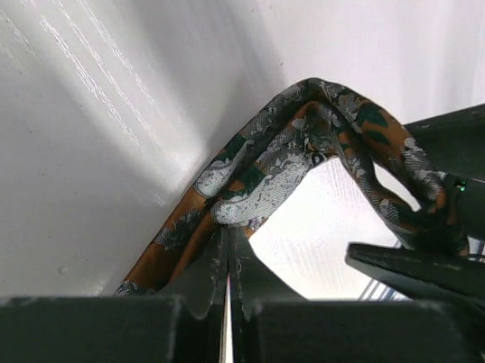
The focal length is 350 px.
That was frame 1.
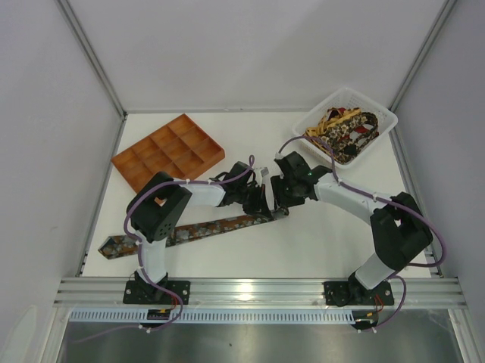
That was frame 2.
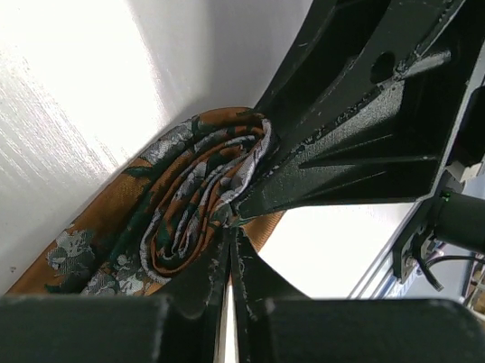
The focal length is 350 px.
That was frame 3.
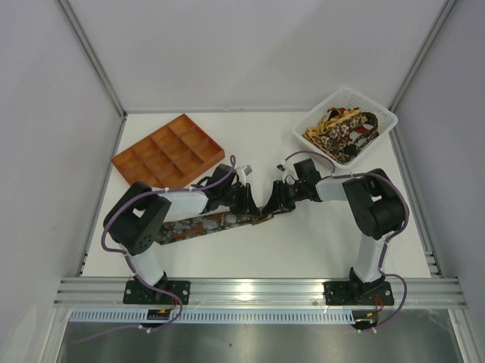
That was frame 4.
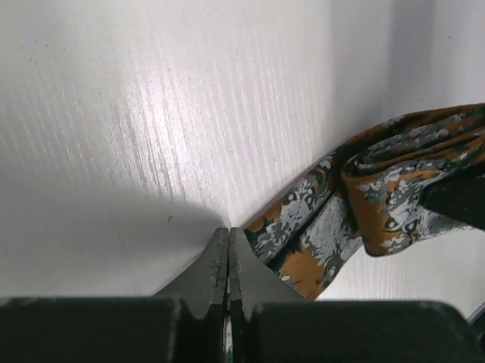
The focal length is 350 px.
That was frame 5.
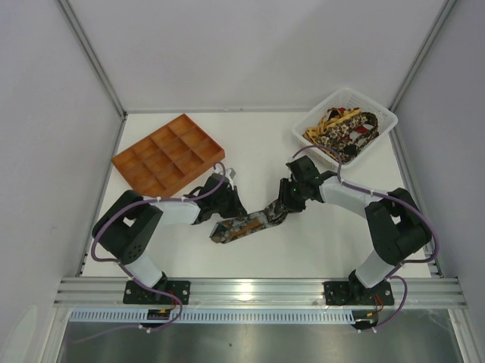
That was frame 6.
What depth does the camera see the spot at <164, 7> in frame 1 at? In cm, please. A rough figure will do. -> 10
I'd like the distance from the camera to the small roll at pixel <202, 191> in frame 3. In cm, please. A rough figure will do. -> 14
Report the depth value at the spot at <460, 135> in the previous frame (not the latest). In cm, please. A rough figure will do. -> 16
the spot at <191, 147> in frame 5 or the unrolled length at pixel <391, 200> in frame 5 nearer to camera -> spot at <191, 147> in frame 5
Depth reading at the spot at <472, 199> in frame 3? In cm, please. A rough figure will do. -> 41
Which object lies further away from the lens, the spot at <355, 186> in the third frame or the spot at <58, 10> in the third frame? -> spot at <355, 186> in the third frame
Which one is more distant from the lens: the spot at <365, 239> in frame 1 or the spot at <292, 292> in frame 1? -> spot at <365, 239> in frame 1
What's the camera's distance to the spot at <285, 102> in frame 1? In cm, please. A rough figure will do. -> 14
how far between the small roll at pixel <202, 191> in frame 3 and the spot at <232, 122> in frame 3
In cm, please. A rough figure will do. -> 3
